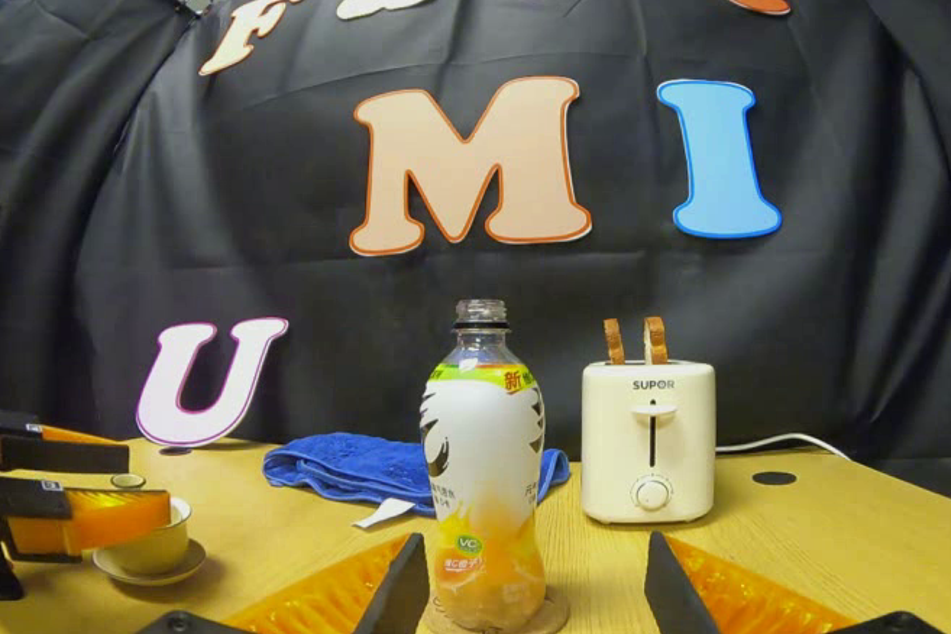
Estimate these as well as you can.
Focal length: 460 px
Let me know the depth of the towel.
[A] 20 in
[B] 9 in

A

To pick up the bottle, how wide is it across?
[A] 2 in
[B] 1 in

A

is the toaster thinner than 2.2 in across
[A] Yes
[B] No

B

